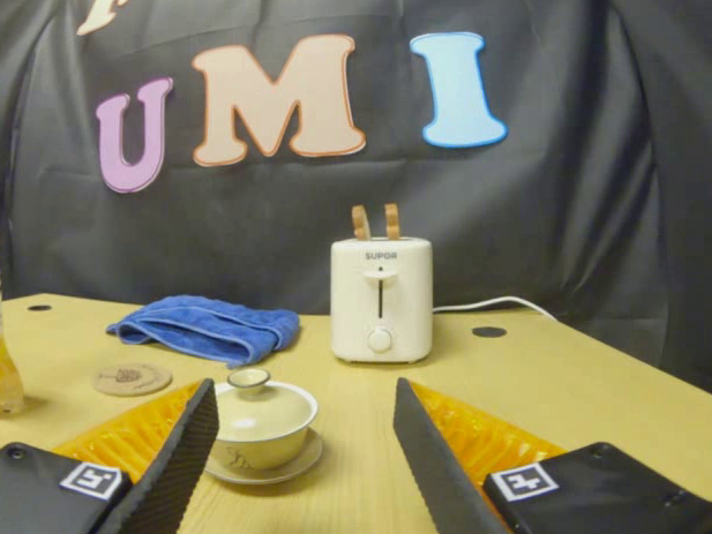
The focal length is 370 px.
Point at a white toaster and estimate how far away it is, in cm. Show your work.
Location: (381, 311)
Edge pixels: (330, 299), (432, 299)
Apparent size = 432 - 330 = 102 px
Actual size ~ 13.7 cm
Distance from the camera = focal length * actual size / apparent size = 370 * 13.7 / 102 = 49.7 cm
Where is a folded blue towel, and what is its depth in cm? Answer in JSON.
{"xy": [208, 328], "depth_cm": 53.5}
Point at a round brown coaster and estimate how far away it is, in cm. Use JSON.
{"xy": [133, 378], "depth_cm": 39.1}
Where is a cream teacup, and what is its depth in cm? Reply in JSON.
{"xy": [262, 412], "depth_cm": 22.2}
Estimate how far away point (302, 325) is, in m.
0.72
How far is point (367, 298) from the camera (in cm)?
47.7
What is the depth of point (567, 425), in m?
0.25
